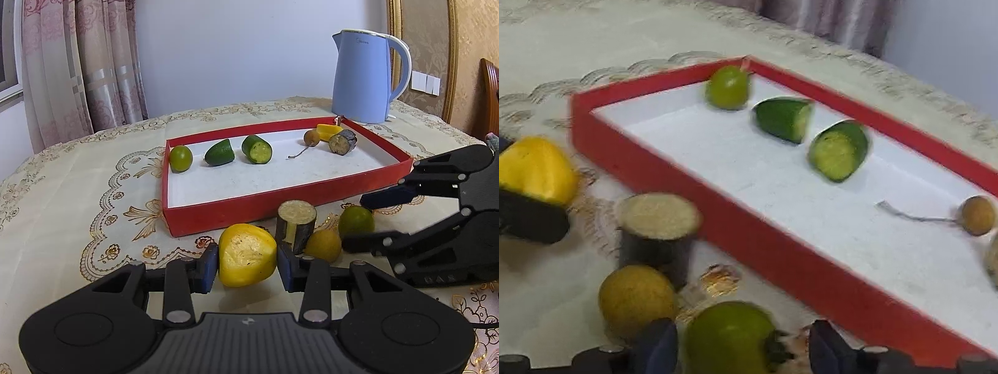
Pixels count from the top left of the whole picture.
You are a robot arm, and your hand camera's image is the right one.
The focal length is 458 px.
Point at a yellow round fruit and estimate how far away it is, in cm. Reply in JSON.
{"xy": [634, 301], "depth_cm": 16.1}
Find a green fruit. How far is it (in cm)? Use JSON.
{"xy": [732, 346], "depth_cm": 15.0}
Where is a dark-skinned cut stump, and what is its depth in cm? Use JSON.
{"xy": [657, 238], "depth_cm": 17.7}
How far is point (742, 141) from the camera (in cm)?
31.4
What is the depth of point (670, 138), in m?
0.301
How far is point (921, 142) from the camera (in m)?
0.322
